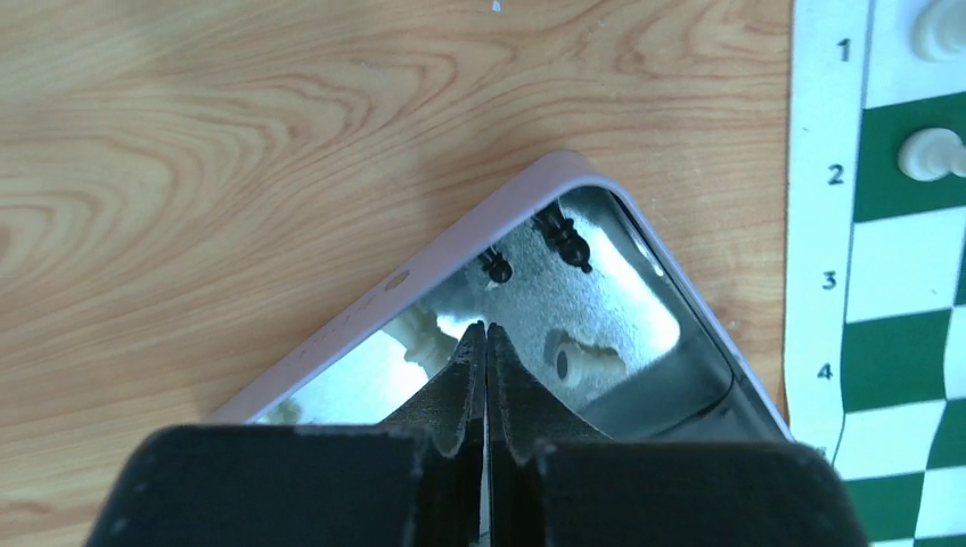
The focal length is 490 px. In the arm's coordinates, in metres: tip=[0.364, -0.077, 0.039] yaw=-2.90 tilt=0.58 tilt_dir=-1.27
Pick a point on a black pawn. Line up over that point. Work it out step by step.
Black pawn: at (494, 262)
Spot straight below the gripper: (490, 304)
Gap right in the picture ≈ 0.002 m
Gap up in the picture ≈ 0.016 m
Picture right, in the arm's axes = (cos(yaw), sin(yaw)) = (cos(-2.90), sin(-2.90)) = (-0.971, -0.239)
Picture up, in the arm's axes = (-sin(yaw), cos(yaw)) = (0.239, -0.971)
Move = gap right × picture right + gap up × picture up = 0.002 × (-0.971, -0.239) + 0.016 × (0.239, -0.971) = (0.002, -0.016) m
Target = tip + move = (0.364, -0.077) + (0.002, -0.016) = (0.366, -0.093) m
Length of the move = √(0.002² + (-0.016)²) = 0.016 m
Lined up before moving (within 0.02 m)? 0.016 < 0.02, so yes
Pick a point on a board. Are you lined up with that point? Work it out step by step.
Board: at (876, 222)
Spot straight below the gripper: (490, 304)
Gap right in the picture ≈ 0.129 m
Gap up in the picture ≈ 0.032 m
Picture right, in the arm's axes = (cos(yaw), sin(yaw)) = (cos(-2.90), sin(-2.90)) = (-0.971, -0.239)
Picture up, in the arm's axes = (-sin(yaw), cos(yaw)) = (0.239, -0.971)
Move = gap right × picture right + gap up × picture up = 0.129 × (-0.971, -0.239) + 0.032 × (0.239, -0.971) = (-0.118, -0.062) m
Target = tip + move = (0.364, -0.077) + (-0.118, -0.062) = (0.246, -0.139) m
Length of the move = √((-0.118)² + (-0.062)²) = 0.133 m
Lined up (within 0.02 m)? 0.133 ≥ 0.02, so no
